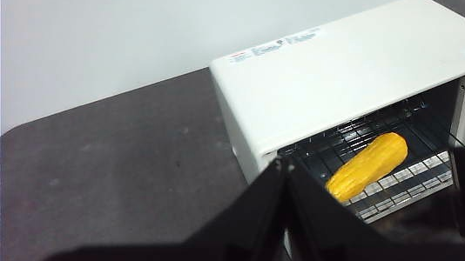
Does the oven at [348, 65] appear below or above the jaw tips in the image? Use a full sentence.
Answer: The oven at [348, 65] appears above the jaw tips in the image.
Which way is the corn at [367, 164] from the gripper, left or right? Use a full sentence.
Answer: Compared with the jaws, the corn at [367, 164] is off to the right.
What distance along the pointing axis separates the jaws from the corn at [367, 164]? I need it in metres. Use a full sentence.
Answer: Ignoring sideways offset, the corn at [367, 164] is ahead of the fingertips along the gripper's pointing direction by 0.315 metres.
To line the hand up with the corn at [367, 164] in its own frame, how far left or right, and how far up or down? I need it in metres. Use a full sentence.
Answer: The sideways and vertical offset from the gripper's axis to the corn at [367, 164] is 0.100 metres to the right and 0.186 metres down.
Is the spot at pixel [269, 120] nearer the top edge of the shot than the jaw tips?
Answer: Yes.
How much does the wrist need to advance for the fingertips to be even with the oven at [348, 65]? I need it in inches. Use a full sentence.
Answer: Counting only the direction the gripper points, the oven at [348, 65] is ahead of the jaw tips by 14.8 inches.
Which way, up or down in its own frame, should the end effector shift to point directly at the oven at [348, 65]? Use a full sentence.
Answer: To aim directly at the oven at [348, 65], the end effector must shift, in its own frame, down.
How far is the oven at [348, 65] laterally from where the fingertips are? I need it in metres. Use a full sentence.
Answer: The arm's lateral step to align the jaws with the oven at [348, 65] is 0.079 metres to the right.
